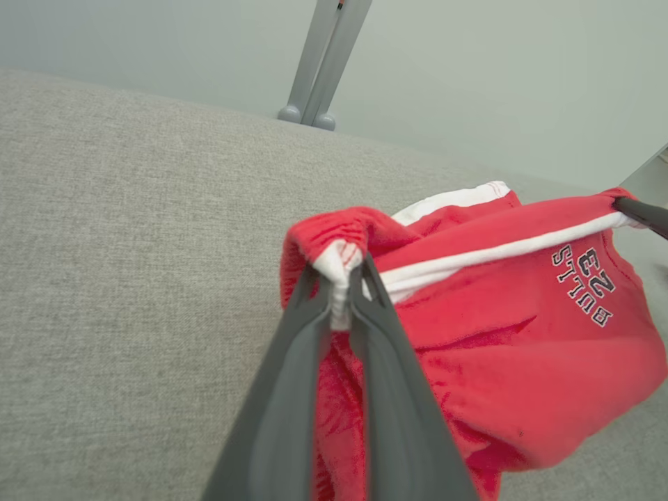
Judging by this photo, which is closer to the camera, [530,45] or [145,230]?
[145,230]

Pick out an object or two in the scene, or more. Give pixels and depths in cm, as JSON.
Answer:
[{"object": "grey tabletop", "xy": [59, 244], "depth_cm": 14.5}]

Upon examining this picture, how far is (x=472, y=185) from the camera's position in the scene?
344mm

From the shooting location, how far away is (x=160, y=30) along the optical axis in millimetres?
456

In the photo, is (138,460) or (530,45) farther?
(530,45)

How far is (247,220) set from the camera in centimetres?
19.4

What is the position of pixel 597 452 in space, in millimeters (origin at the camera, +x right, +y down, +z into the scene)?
(142, 110, 181)

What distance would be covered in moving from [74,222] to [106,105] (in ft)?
0.378

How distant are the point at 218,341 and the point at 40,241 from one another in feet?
0.295

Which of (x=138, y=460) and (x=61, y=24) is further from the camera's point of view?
(x=61, y=24)

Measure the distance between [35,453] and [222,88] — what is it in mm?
555

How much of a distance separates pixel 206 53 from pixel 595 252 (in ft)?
1.803

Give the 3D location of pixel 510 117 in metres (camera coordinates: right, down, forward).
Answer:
(0.382, -0.288, 0.721)

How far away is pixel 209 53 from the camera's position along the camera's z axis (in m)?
0.493

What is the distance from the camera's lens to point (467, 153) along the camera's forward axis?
0.773 metres

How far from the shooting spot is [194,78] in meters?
0.517

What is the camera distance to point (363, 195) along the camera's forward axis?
0.825 ft

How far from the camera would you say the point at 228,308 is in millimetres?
155
